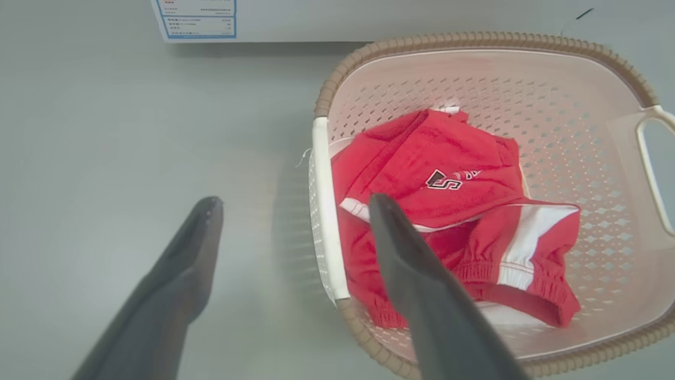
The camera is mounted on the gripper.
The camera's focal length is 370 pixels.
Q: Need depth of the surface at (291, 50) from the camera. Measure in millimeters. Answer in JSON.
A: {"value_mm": 401}
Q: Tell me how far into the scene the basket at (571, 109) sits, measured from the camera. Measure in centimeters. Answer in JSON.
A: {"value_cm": 36.5}
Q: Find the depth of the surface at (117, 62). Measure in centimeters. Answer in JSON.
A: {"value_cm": 35.0}
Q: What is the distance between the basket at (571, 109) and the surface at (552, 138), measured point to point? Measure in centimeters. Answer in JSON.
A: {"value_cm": 3.9}
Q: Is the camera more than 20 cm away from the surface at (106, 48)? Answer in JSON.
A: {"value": true}
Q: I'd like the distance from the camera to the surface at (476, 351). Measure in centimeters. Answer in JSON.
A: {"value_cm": 6.3}
